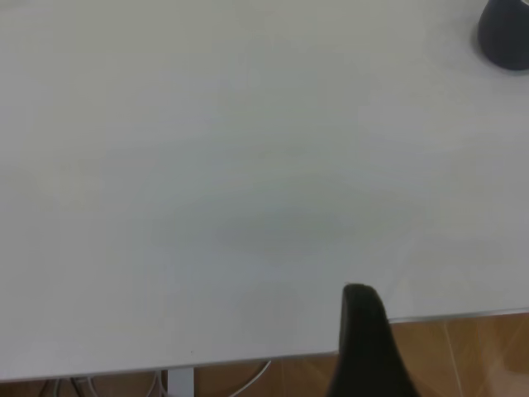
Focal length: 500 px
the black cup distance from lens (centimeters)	54.1
